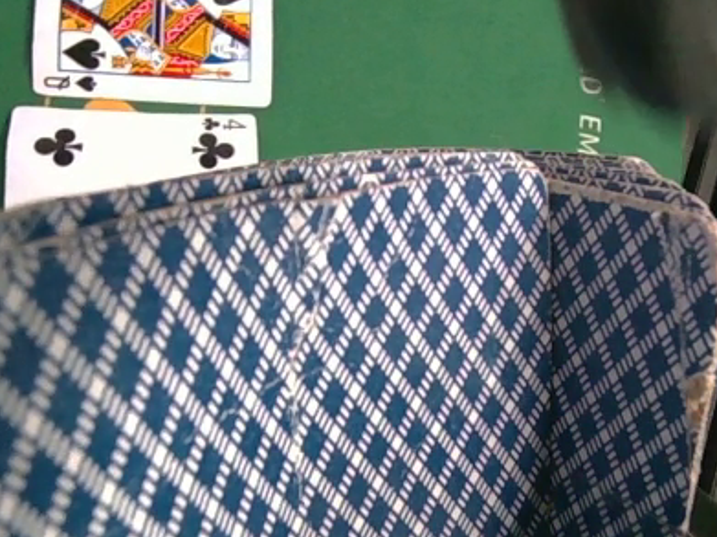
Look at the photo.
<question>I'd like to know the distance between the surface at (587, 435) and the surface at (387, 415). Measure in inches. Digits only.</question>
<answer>0.8</answer>
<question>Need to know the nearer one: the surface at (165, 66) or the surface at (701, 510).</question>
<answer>surface at (701, 510)</answer>
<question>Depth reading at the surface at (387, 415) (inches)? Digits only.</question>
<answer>2.4</answer>
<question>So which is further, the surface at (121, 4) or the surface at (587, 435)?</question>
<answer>surface at (121, 4)</answer>
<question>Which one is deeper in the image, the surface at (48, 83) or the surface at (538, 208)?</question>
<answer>surface at (48, 83)</answer>
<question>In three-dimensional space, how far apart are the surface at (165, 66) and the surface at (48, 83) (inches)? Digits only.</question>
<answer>1.6</answer>
